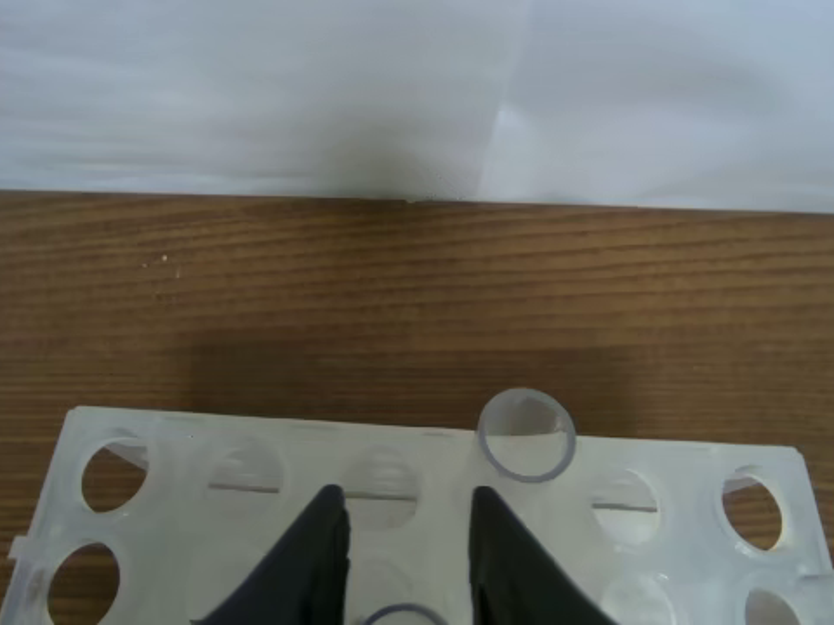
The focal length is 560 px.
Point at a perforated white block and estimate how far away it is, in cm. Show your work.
Location: (626, 518)
Edges: (35, 516), (817, 516)
Span in pixels = 817 - 35 = 782 px
Physical span ~ 18.3 cm
Depth = focal length * physical span / span in pixels = 560 * 18.3 / 782 = 13.1 cm
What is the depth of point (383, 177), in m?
0.270
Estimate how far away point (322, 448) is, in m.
0.137
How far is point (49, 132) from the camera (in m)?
0.247
